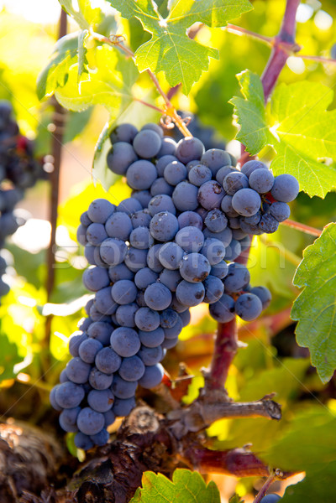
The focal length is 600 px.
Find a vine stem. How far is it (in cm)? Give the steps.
Position in the image: (54, 190)
Edge pixels: (46, 364), (64, 12)
Apparent size = √((64 - 46)² + (364 - 12)²) = 352 px
Physical size ≈ 22.7 cm
Depth = focal length × physical size / apparent size = 600 × 22.7 / 352 = 38.7 cm
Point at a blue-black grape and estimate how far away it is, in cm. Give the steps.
Position in the image: (121, 158)
Edge pixels: (113, 172), (128, 143)
Apparent size = √((128 - 113)² + (172 - 143)²) = 33 px
Physical size ≈ 1.6 cm
Depth = focal length × physical size / apparent size = 600 × 1.6 / 33 = 29.1 cm
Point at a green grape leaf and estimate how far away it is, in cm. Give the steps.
Position in the image: (175, 489)
Edge pixels: (137, 489), (217, 489)
Apparent size = 217 - 137 = 80 px
Physical size ≈ 3.6 cm
Depth = focal length × physical size / apparent size = 600 × 3.6 / 80 = 27.0 cm
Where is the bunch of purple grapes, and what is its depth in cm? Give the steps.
Position in the image: (161, 267)
Edge pixels: (76, 443), (222, 151)
Apparent size = √((222 - 76)² + (443 - 151)²) = 326 px
Physical size ≈ 15.0 cm
Depth = focal length × physical size / apparent size = 600 × 15.0 / 326 = 27.6 cm
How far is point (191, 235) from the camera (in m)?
0.261
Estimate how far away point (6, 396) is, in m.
0.364
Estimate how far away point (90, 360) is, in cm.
27.8
